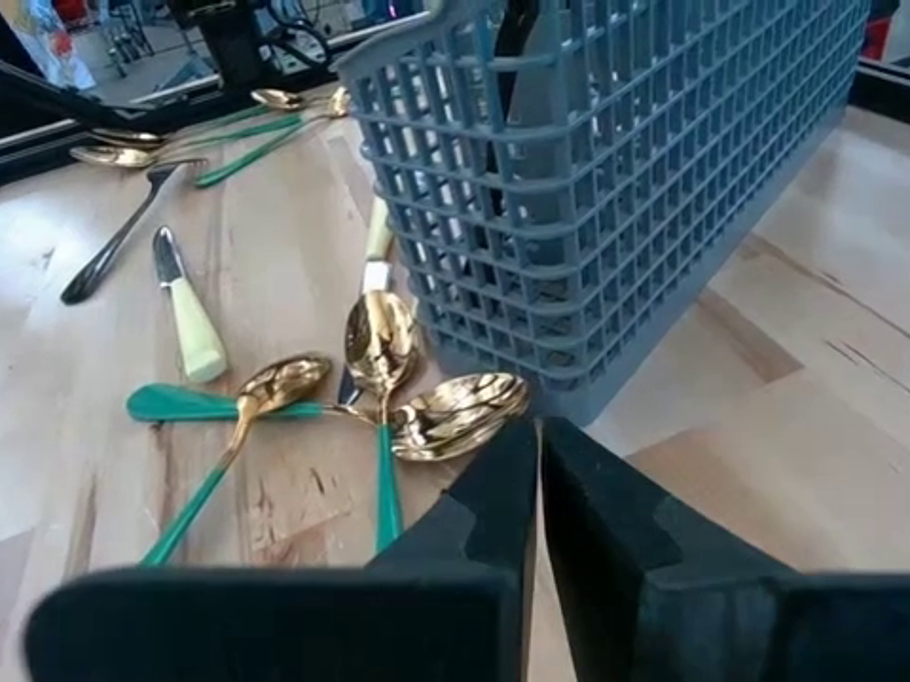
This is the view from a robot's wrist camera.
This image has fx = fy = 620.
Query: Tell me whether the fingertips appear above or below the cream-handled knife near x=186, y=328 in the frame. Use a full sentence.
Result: In the frame, the fingertips are below the cream-handled knife near x=186, y=328.
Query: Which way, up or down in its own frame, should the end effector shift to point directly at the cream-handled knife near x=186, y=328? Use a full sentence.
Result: For pointing at the cream-handled knife near x=186, y=328, the required vertical shift in the end effector's frame is down.
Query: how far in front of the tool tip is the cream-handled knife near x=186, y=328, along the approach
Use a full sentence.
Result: Along the gripper's pointing direction, the cream-handled knife near x=186, y=328 lies ahead of the fingertips by 20.9 centimetres.
